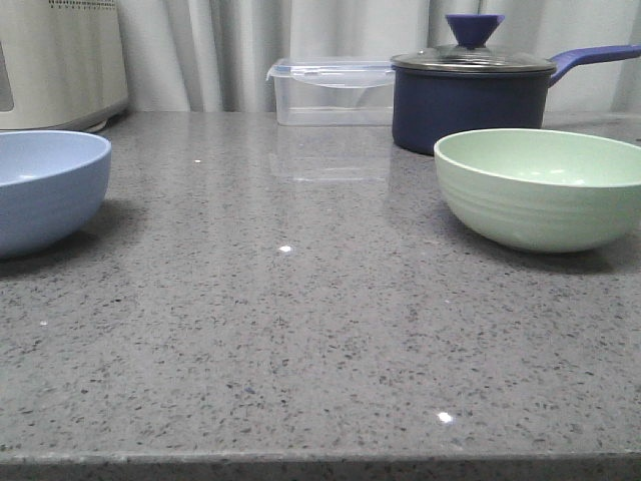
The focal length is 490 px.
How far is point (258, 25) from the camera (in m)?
0.73
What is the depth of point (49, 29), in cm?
49.7
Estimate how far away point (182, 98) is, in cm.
74.8
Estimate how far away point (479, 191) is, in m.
0.28
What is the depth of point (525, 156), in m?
0.37
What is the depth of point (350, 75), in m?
0.62
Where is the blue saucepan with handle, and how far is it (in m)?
(458, 86), 0.473 m
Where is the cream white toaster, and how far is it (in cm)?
(65, 60), 52.2 cm
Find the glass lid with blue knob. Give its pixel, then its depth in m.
(474, 31), 0.503 m
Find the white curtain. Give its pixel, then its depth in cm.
(184, 55), 78.9 cm
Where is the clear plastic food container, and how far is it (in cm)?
(342, 91), 81.5 cm
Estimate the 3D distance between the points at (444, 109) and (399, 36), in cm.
29.3
